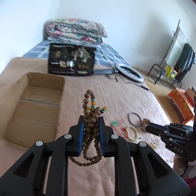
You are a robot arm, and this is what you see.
**Question:** Camera distance of pixel column 64, row 160?
(A) 2.0 centimeters (B) 3.2 centimeters (C) 5.0 centimeters
**Answer:** C

**Question:** What's the additional depth of pixel column 131, row 34 compared with the open cardboard box at column 35, row 108?
(A) 57.8 centimeters (B) 28.9 centimeters (C) 230.2 centimeters (D) 115.3 centimeters
**Answer:** D

**Question:** Quick one: depth of pixel column 61, row 90?
(A) 75.7 centimeters (B) 34.3 centimeters (C) 23.1 centimeters (D) 51.0 centimeters
**Answer:** B

